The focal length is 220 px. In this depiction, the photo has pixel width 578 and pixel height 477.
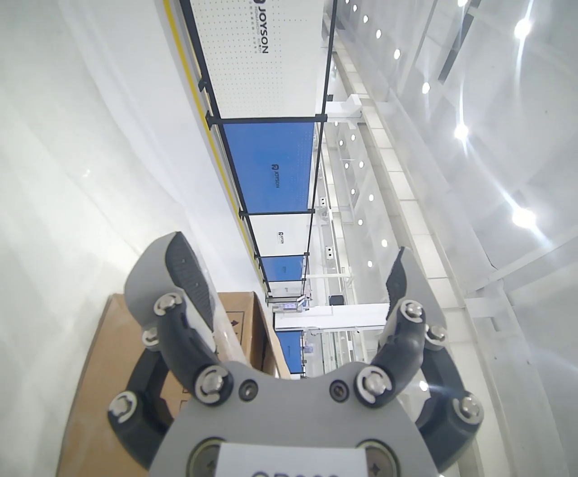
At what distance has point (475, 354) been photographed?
416.9 centimetres

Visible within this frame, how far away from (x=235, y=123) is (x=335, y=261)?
5775 mm

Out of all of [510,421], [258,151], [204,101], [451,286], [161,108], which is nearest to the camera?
[161,108]

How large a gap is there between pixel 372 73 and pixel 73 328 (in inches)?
337.66

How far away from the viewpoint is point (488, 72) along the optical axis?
11.873 feet

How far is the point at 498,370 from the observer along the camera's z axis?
3.79 m

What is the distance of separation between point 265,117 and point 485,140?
14.611 ft

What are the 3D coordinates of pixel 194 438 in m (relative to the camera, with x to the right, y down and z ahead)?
(-0.024, 0.048, 0.049)

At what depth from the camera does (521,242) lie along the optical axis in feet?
11.60

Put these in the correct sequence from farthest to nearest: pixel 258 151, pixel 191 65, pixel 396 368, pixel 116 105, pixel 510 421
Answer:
pixel 510 421 → pixel 258 151 → pixel 191 65 → pixel 116 105 → pixel 396 368

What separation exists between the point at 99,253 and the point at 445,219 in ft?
20.39

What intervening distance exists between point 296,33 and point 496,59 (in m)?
4.38

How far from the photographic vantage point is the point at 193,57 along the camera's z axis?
1720 millimetres

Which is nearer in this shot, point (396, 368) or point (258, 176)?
point (396, 368)

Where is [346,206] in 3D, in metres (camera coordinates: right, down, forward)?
(1.832, -1.121, 7.608)

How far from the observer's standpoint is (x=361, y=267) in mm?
7057

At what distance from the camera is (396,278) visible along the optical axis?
0.10m

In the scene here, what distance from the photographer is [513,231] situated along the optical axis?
367.0 centimetres

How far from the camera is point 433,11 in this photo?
4227mm

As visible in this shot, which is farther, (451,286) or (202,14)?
(451,286)

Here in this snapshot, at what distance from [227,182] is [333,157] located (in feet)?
19.85

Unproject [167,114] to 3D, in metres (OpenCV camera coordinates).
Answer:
(-0.869, -0.845, 1.422)

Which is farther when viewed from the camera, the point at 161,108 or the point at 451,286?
the point at 451,286
